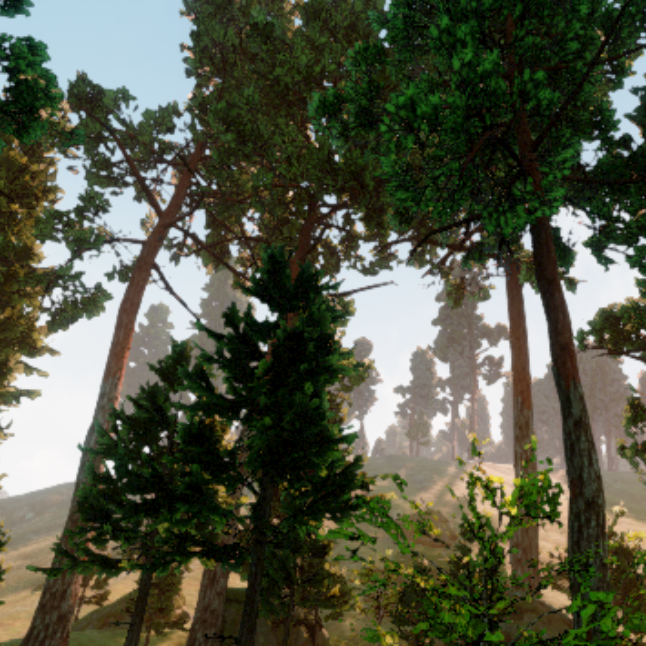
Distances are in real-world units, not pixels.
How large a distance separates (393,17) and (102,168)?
1177 inches

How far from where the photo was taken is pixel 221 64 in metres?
44.3

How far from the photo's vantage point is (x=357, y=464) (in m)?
15.4

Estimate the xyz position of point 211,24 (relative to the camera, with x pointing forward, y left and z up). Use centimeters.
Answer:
(4436, 718, 2057)

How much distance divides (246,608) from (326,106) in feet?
54.6

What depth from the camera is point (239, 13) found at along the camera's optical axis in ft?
149

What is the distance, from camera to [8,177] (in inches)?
1882

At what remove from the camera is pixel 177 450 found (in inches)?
812

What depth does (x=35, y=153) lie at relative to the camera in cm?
5334

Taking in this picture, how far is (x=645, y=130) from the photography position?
23.6 meters

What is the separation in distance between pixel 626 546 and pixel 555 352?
47.2 feet

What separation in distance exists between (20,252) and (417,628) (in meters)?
42.8

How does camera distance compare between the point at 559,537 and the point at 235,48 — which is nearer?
the point at 235,48

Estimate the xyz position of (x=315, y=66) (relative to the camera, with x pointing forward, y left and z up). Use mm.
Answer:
(39707, 47, 16372)

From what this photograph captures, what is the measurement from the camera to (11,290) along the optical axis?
141 ft

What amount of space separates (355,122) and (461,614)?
19.8m

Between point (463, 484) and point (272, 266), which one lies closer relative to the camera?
point (272, 266)

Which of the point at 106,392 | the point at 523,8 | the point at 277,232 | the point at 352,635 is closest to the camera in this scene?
the point at 523,8

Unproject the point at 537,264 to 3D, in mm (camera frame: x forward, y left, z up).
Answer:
(16787, -6481, 1720)

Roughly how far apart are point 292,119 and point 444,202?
23.9 meters

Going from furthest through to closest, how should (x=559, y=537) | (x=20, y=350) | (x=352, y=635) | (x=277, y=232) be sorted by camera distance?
(x=559, y=537) > (x=20, y=350) > (x=277, y=232) > (x=352, y=635)

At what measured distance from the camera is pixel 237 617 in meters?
27.5
